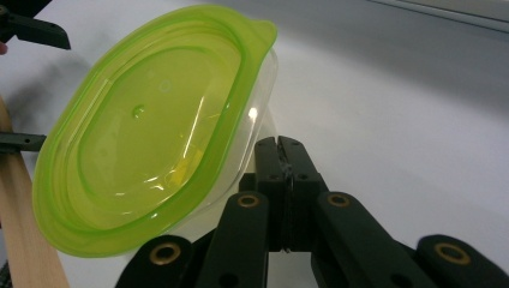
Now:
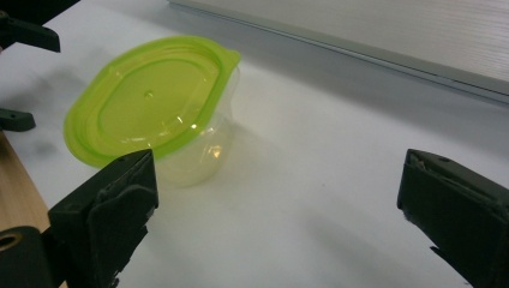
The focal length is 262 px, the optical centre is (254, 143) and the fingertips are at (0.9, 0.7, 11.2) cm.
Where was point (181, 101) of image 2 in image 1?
[186, 116]
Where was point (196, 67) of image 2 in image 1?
[207, 57]
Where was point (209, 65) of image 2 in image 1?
[226, 50]
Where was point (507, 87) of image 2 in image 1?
out of view
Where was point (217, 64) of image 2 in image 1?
[237, 46]
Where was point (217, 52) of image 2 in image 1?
[237, 27]
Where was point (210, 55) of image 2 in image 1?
[227, 34]
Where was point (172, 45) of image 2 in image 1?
[175, 24]
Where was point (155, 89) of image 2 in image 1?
[149, 101]
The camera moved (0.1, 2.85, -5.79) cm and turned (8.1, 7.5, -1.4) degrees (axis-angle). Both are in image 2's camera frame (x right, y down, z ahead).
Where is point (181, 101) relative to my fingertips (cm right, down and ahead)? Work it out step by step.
In image 1: (186, 116)
Lens distortion: small
With the camera's turn undone = (186, 116) rotated by (-8.1, -7.5, 1.4) degrees = (149, 151)
Shift in y = 151 - 101 = 50 px
Pixels from centre = 151 - 143 = 8 px
Depth = (focal length × move down - pixels from centre × move ahead) / shift = (262 × 2.85 - 8 × (-5.79)) / 50 = (746.7 - (-46.32)) / 50 = 793.02 / 50 = 15.9 cm
Right of the camera = (x - centre x) × depth / focal length = (181 - 254) × 15.9 / 262 = -4.4 cm
Down from the camera = (y - centre y) × depth / focal length = (101 - 143) × 15.9 / 262 = -2.5 cm
Offset = (right, down, depth) - fingertips = (-4.4, -2.5, 15.9) - (0.9, 0.7, 11.2) = (-5.3, -3.2, 4.7) cm
Is that point where the fingertips would close? no
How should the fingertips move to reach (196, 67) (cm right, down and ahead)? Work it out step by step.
In image 1: (207, 57)
Lens distortion: small
With the camera's turn undone = (207, 57) rotated by (-8.1, -7.5, 1.4) degrees = (175, 93)
Shift in y = 93 - 67 = 26 px
Pixels from centre = 93 - 143 = -50 px
Depth = (focal length × move down - pixels from centre × move ahead) / shift = (262 × 2.85 - (-50) × (-5.79)) / 26 = (746.7 - 289.5) / 26 = 457.2 / 26 = 17.6 cm
Right of the camera = (x - centre x) × depth / focal length = (196 - 254) × 17.6 / 262 = -3.9 cm
Down from the camera = (y - centre y) × depth / focal length = (67 - 143) × 17.6 / 262 = -5.1 cm
Offset = (right, down, depth) - fingertips = (-3.9, -5.1, 17.6) - (0.9, 0.7, 11.2) = (-4.8, -5.8, 6.4) cm
Is that point where the fingertips would close? no
